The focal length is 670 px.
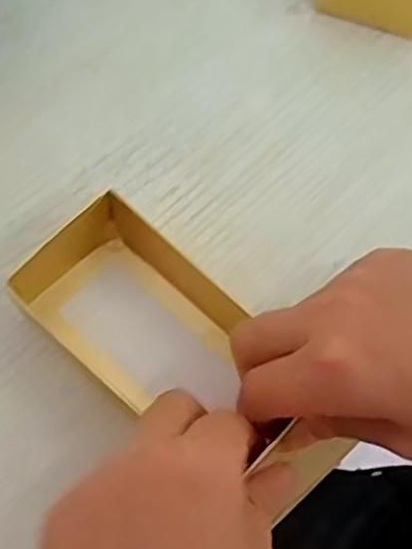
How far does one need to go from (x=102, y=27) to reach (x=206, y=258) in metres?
0.128

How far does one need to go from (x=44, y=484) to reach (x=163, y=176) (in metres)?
0.145

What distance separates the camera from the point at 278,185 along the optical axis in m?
0.310

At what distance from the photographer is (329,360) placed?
0.652 ft

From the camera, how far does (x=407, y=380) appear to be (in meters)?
0.198

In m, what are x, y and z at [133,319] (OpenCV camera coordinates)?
(-0.031, 0.020, 0.278)

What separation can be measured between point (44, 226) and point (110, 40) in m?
0.102

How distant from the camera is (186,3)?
343mm

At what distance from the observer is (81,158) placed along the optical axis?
12.15 inches

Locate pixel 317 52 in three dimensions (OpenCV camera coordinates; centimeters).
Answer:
(5.1, -10.3, 33.9)

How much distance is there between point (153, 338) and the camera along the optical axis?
0.276 m

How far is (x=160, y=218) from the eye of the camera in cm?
30.3

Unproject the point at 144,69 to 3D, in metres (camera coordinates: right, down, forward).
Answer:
(-0.030, -0.094, 0.329)

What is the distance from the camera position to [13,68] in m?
0.324

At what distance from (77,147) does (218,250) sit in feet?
0.262

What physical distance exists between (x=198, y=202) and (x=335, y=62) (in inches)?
3.87

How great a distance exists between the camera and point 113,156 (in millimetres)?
310
